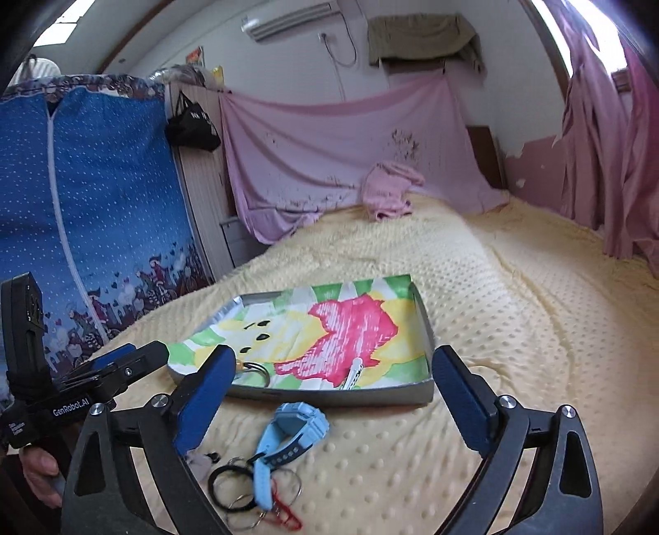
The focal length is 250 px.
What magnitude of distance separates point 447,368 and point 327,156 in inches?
65.45

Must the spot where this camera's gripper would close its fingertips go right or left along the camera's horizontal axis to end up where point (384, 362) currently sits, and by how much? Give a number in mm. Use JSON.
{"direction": "right", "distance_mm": 63}

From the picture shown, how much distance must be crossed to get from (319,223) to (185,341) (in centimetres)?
103.7

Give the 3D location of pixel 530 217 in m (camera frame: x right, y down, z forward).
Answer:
(0.886, -0.269, 0.845)

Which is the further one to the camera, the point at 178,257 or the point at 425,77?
the point at 425,77

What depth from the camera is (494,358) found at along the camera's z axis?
0.789 ft

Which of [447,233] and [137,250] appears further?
[137,250]

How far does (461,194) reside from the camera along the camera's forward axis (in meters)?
1.279

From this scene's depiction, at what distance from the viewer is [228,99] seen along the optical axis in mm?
1516

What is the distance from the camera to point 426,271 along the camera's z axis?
1.660 feet

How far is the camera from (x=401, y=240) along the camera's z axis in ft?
2.485

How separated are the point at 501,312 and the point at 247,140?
1820 mm

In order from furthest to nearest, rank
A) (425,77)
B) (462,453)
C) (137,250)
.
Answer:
(425,77), (137,250), (462,453)

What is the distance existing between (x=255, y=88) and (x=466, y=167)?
1.664m

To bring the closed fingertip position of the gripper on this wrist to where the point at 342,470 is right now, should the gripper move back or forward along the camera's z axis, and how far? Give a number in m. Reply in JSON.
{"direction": "forward", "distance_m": 0.036}

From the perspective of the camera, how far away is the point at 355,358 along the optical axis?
30.7cm

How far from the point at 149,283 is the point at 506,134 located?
215.7 centimetres

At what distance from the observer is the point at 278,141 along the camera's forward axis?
5.110 ft

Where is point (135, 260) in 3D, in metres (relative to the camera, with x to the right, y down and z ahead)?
(-0.845, -0.075, 0.854)

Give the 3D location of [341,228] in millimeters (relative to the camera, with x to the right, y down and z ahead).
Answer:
(47, -221, 1120)

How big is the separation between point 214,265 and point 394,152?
1.367 metres

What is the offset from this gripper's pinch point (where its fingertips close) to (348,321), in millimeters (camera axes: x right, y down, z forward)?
(26, 33, 269)

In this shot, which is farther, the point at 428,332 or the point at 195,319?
the point at 195,319

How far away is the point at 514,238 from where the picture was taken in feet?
2.334

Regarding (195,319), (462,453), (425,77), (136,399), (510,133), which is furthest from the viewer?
(425,77)

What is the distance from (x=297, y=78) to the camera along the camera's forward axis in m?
1.449

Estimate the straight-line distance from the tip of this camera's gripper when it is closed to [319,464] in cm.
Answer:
13.3
